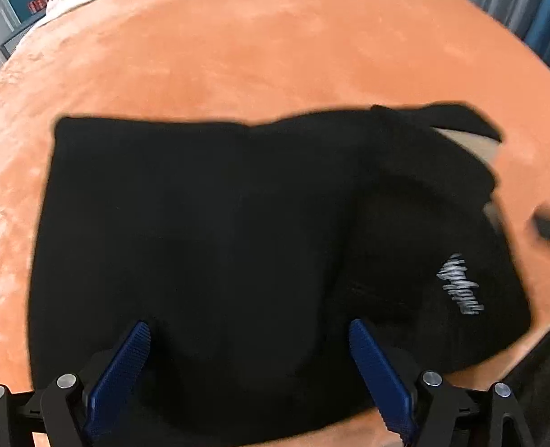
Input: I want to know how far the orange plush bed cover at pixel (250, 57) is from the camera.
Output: around 11.7 in
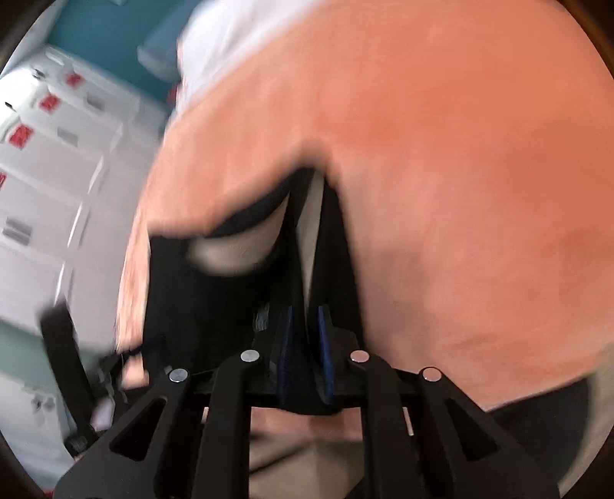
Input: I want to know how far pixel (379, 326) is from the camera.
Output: around 5.3 in
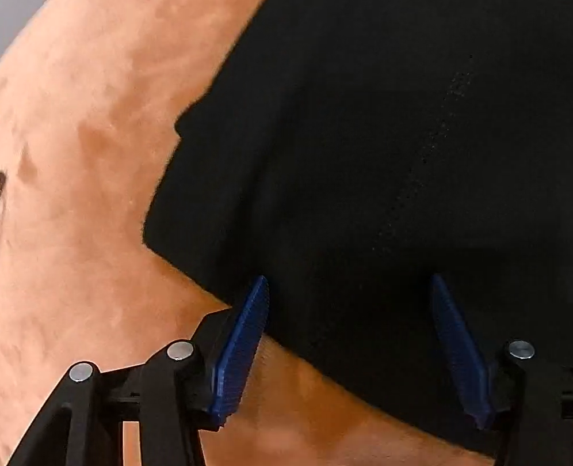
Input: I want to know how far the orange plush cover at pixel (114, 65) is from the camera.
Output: around 5.3 in
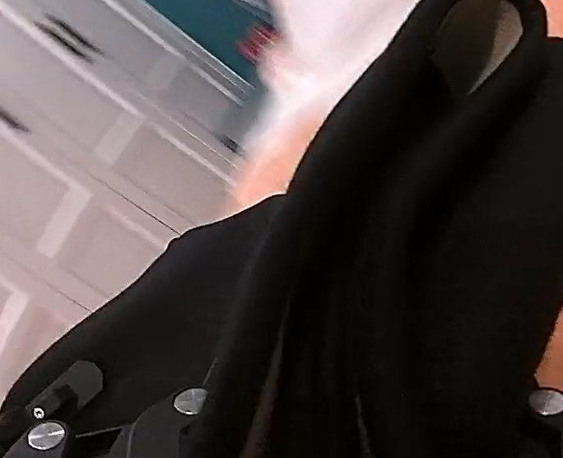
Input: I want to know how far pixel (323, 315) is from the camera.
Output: around 3.4 in
